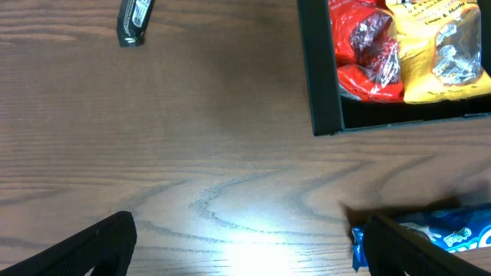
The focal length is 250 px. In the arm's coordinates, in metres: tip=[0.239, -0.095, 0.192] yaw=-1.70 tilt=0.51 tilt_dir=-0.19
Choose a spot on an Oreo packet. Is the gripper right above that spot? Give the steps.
Oreo packet: at (133, 29)
Spot straight below the gripper: (240, 176)
Offset right in the image ≈ -0.125 m
Offset up in the image ≈ 0.167 m
Image right, in the arm's axes = (cos(yaw), sin(yaw)) = (cos(-1.70), sin(-1.70)) = (-0.129, -0.992)
Image up, in the arm's axes = (-sin(yaw), cos(yaw)) = (0.992, -0.129)
Move = offset right × image right + offset up × image up = -0.125 × (-0.129, -0.992) + 0.167 × (0.992, -0.129) = (0.182, 0.102) m
New position = tip + move = (0.239, -0.095) + (0.182, 0.102) = (0.421, 0.007) m
Distance to move = √(0.182² + 0.102²) = 0.209 m
Lined up (within 0.02 m)? 0.209 ≥ 0.02, so no
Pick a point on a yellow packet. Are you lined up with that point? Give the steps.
Yellow packet: at (443, 75)
Spot straight below the gripper: (240, 176)
Offset right in the image ≈ 0.194 m
Offset up in the image ≈ 0.105 m
Image right, in the arm's axes = (cos(yaw), sin(yaw)) = (cos(-1.70), sin(-1.70)) = (-0.129, -0.992)
Image up, in the arm's axes = (-sin(yaw), cos(yaw)) = (0.992, -0.129)
Move = offset right × image right + offset up × image up = 0.194 × (-0.129, -0.992) + 0.105 × (0.992, -0.129) = (0.079, -0.206) m
New position = tip + move = (0.239, -0.095) + (0.079, -0.206) = (0.318, -0.301) m
Distance to move = √(0.079² + (-0.206)²) = 0.221 m
Lined up (within 0.02 m)? 0.221 ≥ 0.02, so no
